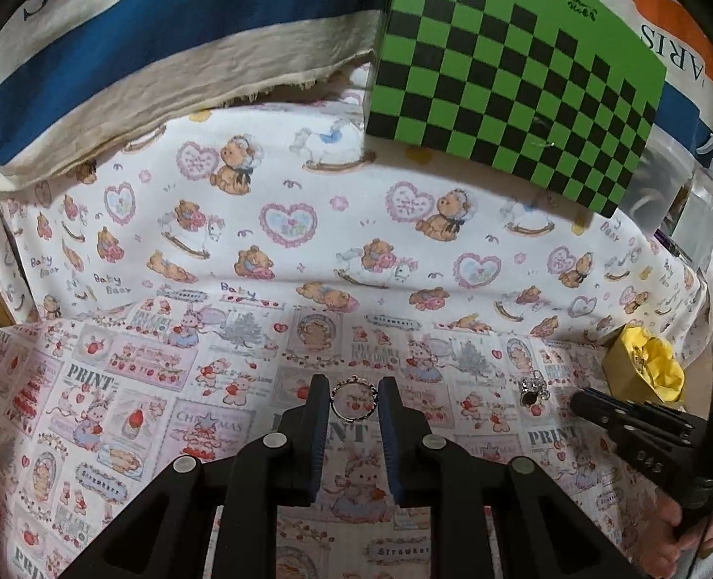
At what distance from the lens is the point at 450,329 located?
0.777 ft

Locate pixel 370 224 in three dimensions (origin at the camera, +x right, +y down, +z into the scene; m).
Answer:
(0.009, -0.040, 0.178)

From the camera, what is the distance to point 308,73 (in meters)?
0.159

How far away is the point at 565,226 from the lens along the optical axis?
0.564ft

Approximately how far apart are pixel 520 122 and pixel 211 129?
0.168 metres

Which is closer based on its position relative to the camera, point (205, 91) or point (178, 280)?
point (205, 91)

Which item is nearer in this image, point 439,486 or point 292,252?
point 439,486

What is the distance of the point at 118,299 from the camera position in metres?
0.213

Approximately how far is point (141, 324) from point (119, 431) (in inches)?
3.55

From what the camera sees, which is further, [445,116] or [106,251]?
[106,251]

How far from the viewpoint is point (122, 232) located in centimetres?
17.2

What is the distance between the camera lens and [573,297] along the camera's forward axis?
21.5cm

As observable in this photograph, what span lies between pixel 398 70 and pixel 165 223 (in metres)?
0.176

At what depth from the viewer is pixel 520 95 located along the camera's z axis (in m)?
0.105

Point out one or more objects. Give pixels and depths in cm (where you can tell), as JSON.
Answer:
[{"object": "printed cloth", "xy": [124, 396], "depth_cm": 14.0}, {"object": "silver ring", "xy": [354, 400]}]

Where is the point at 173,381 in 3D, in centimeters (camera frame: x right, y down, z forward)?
(-11.7, 5.7, 15.8)

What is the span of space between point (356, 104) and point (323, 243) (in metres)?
0.132

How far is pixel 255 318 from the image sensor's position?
21.2 centimetres
